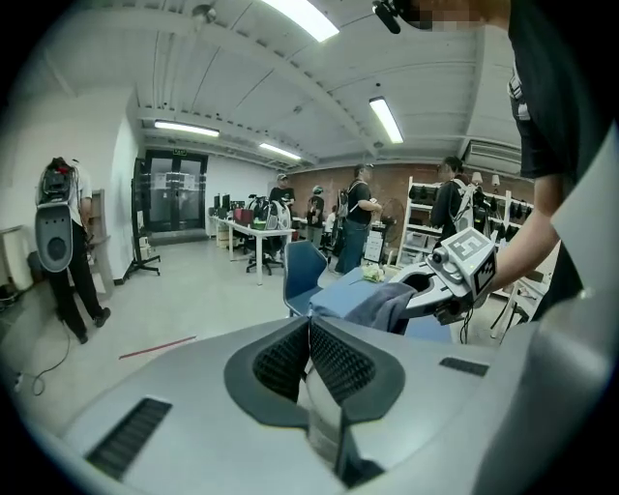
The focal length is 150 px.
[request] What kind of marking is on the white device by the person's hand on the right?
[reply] It has black-and-white square markers that look like printed codes.
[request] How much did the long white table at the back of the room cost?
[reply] The photo can't tell me what the table cost.
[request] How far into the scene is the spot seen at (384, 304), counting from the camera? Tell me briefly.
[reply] Around 0.21 m.
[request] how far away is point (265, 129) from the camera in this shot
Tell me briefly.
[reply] 2.89 m from the camera.
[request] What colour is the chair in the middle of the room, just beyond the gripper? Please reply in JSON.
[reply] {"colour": "blue"}
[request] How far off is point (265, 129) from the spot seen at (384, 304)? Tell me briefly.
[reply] I get 4.12 m.
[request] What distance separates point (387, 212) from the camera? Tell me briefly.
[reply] Depth: 3.27 m.
